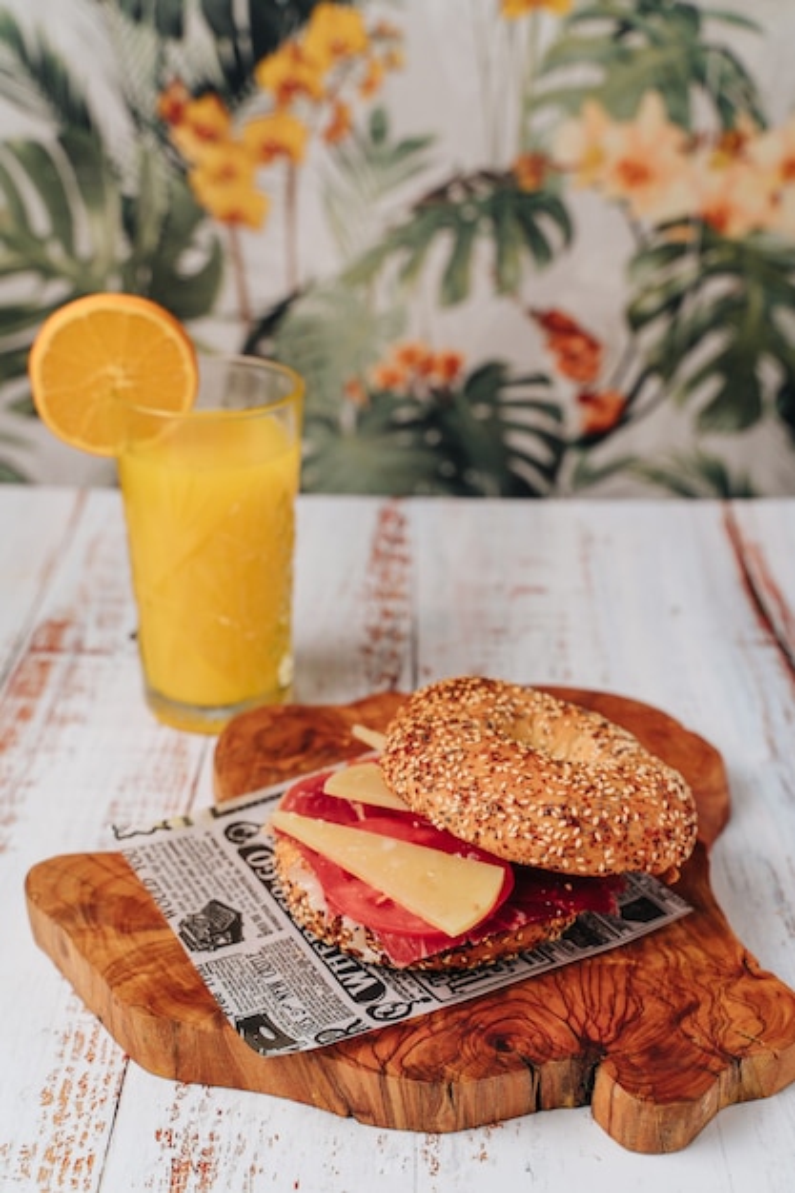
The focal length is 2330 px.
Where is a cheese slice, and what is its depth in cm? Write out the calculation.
Pixel: (405, 871)
Opposite edges: (273, 818), (492, 906)
Apparent span = sqrt((492 - 273)^2 + (906 - 818)^2) = 236 px
True span: about 8.0 cm
Distance = focal length * true span / apparent span = 2330 * 8.0 / 236 = 79.0 cm
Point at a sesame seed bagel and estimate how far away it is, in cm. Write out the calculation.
Pixel: (538, 780)
Opposite edges: (389, 727), (694, 837)
Apparent span = sqrt((694 - 389)^2 + (837 - 727)^2) = 324 px
True span: about 11.2 cm
Distance = focal length * true span / apparent span = 2330 * 11.2 / 324 = 80.5 cm
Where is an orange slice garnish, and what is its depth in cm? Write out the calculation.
Pixel: (109, 368)
Opposite edges: (35, 403), (185, 332)
Apparent span = sqrt((185 - 35)^2 + (403 - 332)^2) = 166 px
True span: about 6.6 cm
Distance = focal length * true span / apparent span = 2330 * 6.6 / 166 = 92.6 cm
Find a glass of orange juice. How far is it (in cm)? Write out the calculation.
Pixel: (214, 540)
Opposite edges: (203, 730), (225, 357)
Apparent span = sqrt((225 - 203)^2 + (730 - 357)^2) = 374 px
True span: about 15.2 cm
Distance = focal length * true span / apparent span = 2330 * 15.2 / 374 = 94.7 cm
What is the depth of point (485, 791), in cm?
79.4
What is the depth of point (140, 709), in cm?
99.3
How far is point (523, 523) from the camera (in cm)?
120.9
